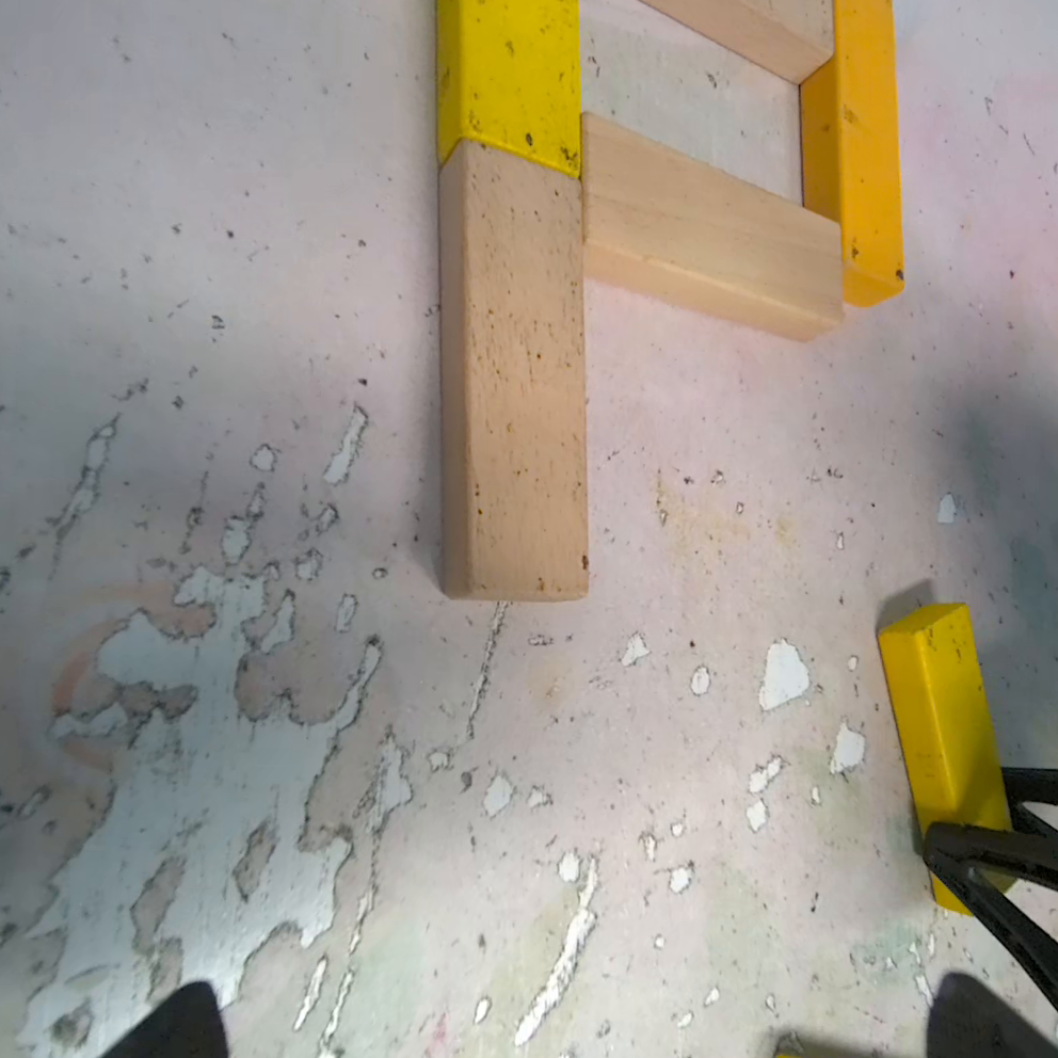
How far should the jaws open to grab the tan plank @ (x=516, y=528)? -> Around 3 cm across.
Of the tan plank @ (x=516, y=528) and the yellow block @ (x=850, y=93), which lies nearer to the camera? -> Closer: the tan plank
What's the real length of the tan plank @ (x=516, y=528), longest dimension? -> 9 cm end to end.
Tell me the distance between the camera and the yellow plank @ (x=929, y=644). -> Around 22 cm.
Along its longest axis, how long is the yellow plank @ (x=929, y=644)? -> It comes to about 6 cm.
